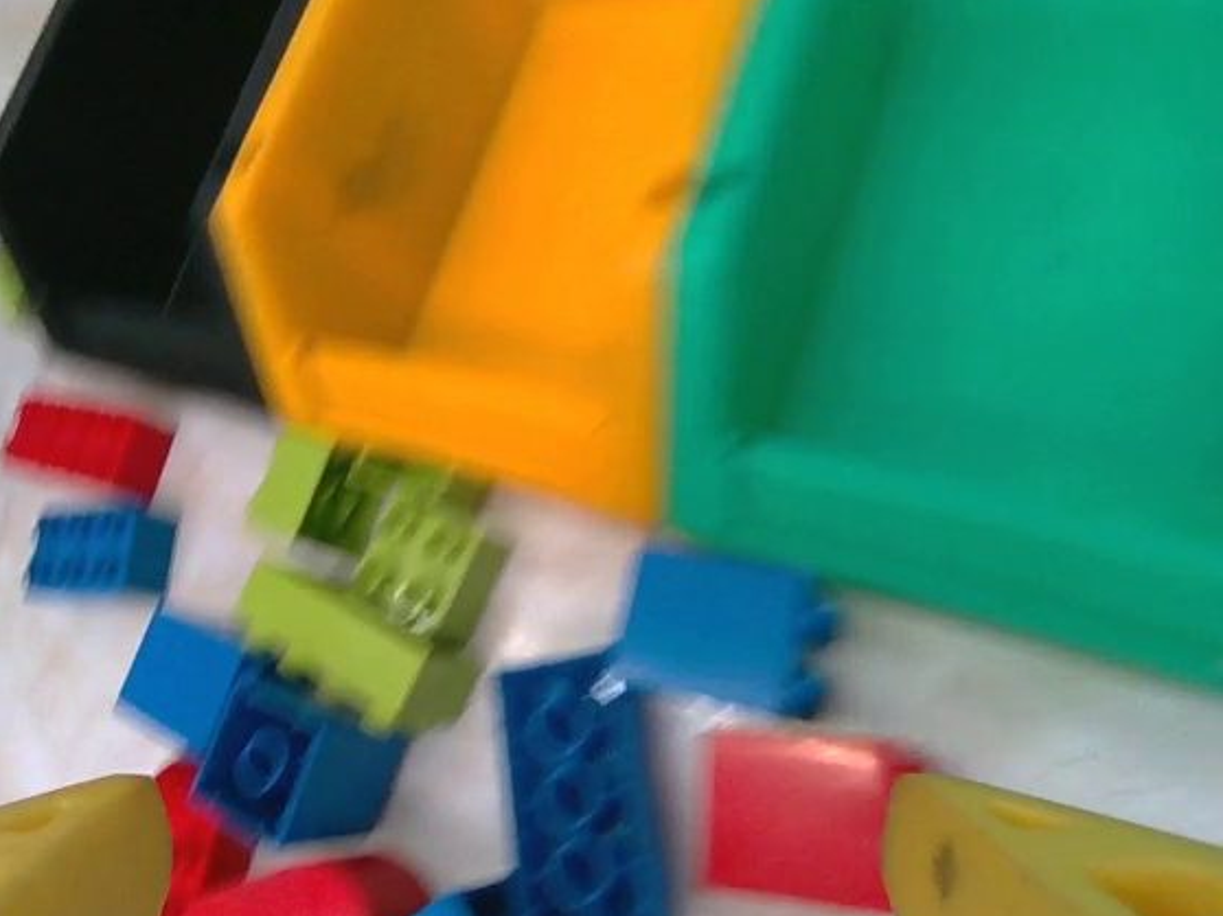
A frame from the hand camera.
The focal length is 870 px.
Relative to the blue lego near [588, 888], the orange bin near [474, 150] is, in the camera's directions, 31 mm left, 203 mm up and 93 mm forward.
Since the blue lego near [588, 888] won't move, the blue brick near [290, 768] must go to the right in the image to meet it.
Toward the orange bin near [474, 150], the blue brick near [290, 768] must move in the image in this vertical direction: up.
